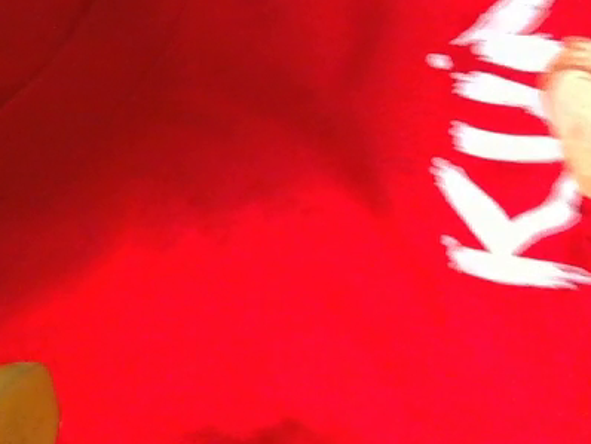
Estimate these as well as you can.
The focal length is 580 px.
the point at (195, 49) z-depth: 0.15 m
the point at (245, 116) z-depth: 0.16 m
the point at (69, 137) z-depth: 0.14 m
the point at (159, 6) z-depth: 0.14 m
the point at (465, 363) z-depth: 0.18 m
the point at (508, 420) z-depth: 0.19 m
